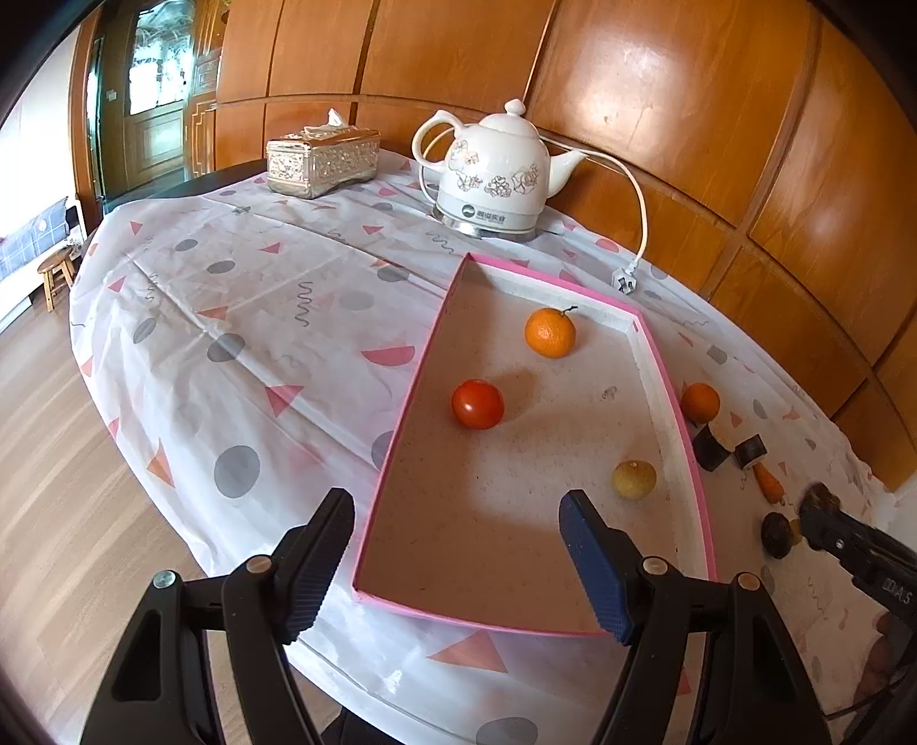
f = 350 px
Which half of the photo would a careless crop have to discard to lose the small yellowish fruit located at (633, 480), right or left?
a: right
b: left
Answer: a
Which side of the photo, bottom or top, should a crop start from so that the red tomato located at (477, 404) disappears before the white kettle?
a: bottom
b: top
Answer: a
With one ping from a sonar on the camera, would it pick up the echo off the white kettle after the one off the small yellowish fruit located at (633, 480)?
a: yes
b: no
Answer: a
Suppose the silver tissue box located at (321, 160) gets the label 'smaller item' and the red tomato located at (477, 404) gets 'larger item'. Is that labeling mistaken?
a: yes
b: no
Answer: a
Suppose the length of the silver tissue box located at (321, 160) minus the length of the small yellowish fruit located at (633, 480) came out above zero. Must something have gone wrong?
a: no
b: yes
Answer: a
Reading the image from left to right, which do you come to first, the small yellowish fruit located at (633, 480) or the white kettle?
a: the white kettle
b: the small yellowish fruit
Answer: a
